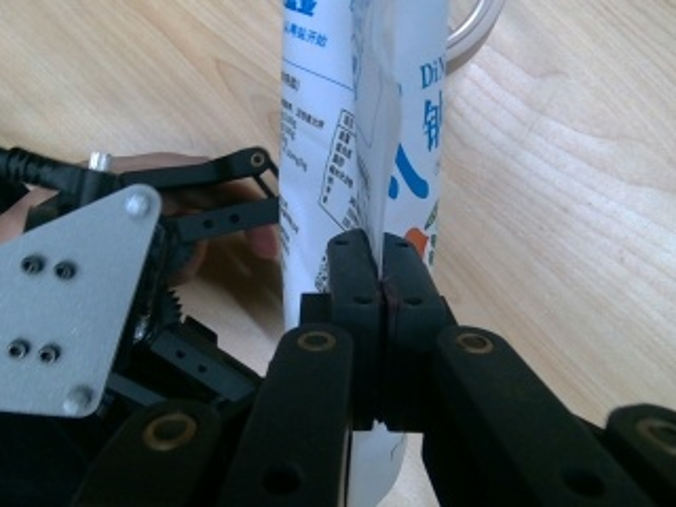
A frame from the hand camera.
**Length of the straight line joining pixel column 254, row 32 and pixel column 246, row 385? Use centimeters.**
20.5

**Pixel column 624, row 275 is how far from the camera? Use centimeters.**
25.7

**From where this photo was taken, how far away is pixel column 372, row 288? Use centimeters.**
8.6

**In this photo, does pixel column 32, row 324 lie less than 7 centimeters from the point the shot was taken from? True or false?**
False.

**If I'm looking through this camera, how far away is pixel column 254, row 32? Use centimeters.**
27.1

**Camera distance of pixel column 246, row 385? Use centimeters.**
18.1

